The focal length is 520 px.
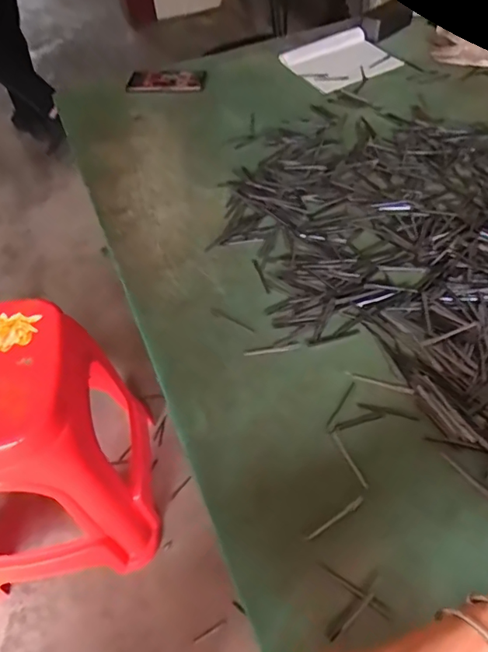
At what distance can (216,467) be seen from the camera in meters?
0.517

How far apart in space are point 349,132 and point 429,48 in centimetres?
33.5

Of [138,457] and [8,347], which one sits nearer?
[8,347]

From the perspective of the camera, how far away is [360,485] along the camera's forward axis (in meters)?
0.498

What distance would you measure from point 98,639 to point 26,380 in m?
0.535

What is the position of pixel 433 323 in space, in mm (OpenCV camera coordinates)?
(226, -3, 614)

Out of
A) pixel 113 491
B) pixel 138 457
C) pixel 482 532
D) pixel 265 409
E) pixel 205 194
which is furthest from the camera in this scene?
pixel 138 457

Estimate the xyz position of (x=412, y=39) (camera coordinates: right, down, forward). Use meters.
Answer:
(0.350, -0.595, 1.071)

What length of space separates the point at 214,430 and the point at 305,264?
26.4 cm

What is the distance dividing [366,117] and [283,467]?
2.209 feet

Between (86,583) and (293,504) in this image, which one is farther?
(86,583)

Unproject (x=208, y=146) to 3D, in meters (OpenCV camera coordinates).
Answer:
(-0.059, -0.299, 0.858)

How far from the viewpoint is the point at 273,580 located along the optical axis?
454mm

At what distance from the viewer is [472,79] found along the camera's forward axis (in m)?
0.977

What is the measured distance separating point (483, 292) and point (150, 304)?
410 mm

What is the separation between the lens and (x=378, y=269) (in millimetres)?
680

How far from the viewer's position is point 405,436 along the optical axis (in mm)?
524

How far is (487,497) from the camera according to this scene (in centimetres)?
48.6

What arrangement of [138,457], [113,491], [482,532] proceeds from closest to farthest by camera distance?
[482,532] < [113,491] < [138,457]

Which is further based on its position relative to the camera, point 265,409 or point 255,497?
point 265,409

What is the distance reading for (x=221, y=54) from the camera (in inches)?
41.35

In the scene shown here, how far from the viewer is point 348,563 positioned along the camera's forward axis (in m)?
0.463

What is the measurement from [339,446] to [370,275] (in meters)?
0.249
